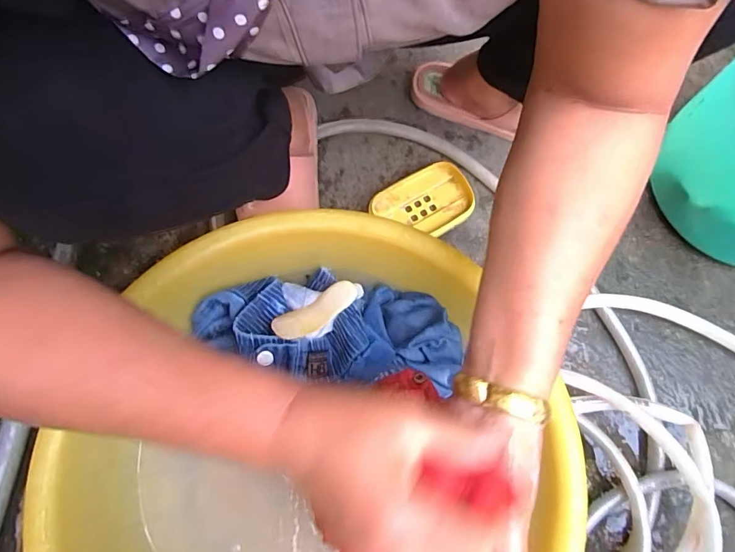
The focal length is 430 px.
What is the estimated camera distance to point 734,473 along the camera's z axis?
0.559 meters

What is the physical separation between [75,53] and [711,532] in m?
0.702

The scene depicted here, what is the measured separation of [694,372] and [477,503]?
53.1 cm

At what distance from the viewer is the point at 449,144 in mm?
634

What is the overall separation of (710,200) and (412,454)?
561mm

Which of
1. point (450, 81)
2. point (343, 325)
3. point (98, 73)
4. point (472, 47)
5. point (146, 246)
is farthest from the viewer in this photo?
point (472, 47)

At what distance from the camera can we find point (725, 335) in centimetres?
58.6

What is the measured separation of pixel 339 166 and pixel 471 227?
21.2 centimetres

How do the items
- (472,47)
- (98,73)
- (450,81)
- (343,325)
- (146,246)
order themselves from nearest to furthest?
1. (98,73)
2. (343,325)
3. (146,246)
4. (450,81)
5. (472,47)

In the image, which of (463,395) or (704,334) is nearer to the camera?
(463,395)

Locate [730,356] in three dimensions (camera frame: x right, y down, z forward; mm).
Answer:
(499, 111, 594)

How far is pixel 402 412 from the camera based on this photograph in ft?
0.801

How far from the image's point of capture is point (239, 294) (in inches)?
18.81

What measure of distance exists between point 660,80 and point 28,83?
1.066 ft

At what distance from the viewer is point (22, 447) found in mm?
454

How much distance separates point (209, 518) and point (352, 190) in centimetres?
43.9

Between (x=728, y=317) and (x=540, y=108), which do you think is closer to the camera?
(x=540, y=108)

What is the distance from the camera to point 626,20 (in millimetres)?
217

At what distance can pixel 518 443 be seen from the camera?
10.72 inches

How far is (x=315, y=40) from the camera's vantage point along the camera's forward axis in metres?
0.206

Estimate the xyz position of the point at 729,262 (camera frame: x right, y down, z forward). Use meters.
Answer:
(0.506, -0.019, 0.605)

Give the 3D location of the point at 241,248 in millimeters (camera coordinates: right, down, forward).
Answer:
(-131, -29, 452)
